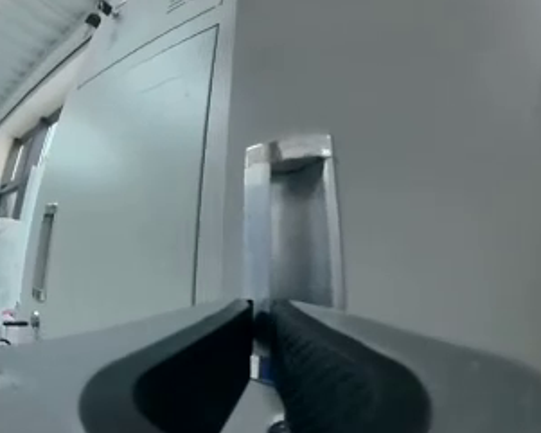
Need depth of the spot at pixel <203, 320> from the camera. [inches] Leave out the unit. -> 3.7
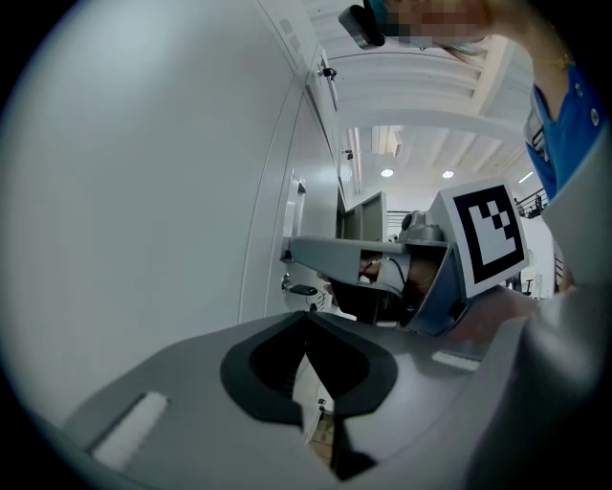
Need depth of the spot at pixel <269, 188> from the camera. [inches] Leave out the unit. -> 4.7
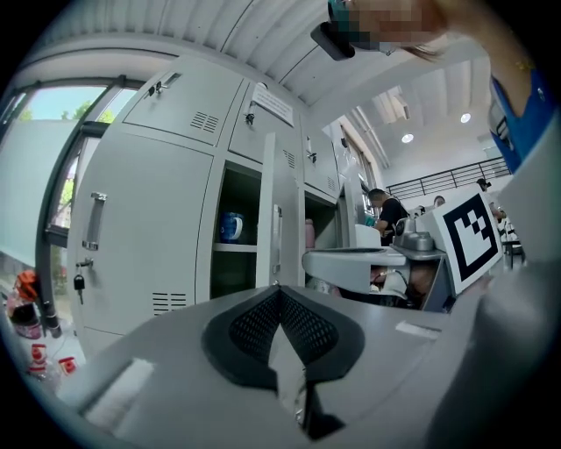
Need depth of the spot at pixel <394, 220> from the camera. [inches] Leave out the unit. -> 39.8
